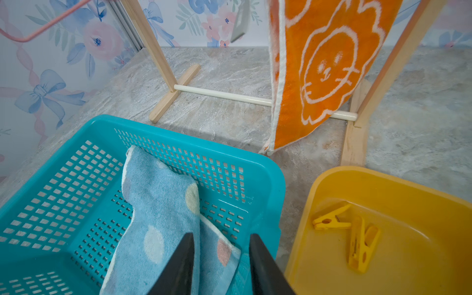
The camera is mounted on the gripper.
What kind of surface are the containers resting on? A grey, mottled surface
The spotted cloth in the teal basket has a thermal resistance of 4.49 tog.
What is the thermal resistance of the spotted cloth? The spotted cloth has a thermal resistance of 4.49 tog.
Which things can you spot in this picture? I can see a teal basket with a spotted grey-blue cloth in it, a yellow tub with small yellow pieces inside, a hanging orange patterned cloth, a wooden frame, a floral backdrop and dark gripper tips.
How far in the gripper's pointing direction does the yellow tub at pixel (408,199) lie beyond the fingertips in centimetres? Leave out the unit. 8.2
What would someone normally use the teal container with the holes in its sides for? It is normally used for holding or carrying things such as laundry.
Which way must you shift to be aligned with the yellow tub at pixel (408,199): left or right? right
